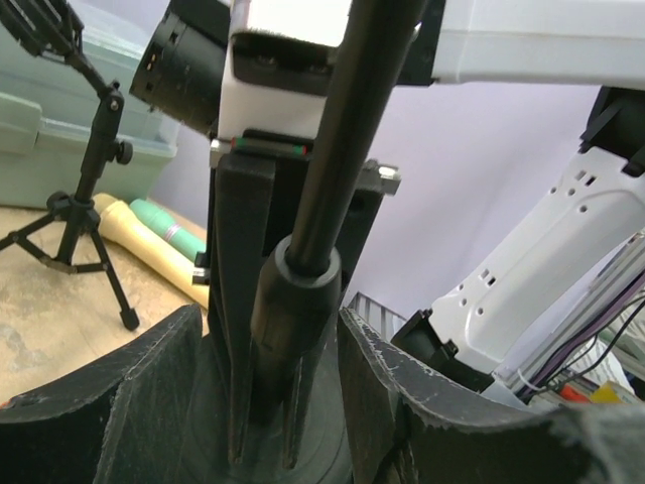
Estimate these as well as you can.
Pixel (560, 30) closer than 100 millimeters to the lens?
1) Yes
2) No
2) No
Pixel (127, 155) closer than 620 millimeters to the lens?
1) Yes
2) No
1) Yes
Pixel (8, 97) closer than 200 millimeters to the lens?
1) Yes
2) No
2) No
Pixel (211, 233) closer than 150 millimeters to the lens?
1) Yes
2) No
2) No
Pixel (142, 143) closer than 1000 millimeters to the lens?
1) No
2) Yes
2) Yes
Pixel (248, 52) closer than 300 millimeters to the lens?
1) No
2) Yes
2) Yes
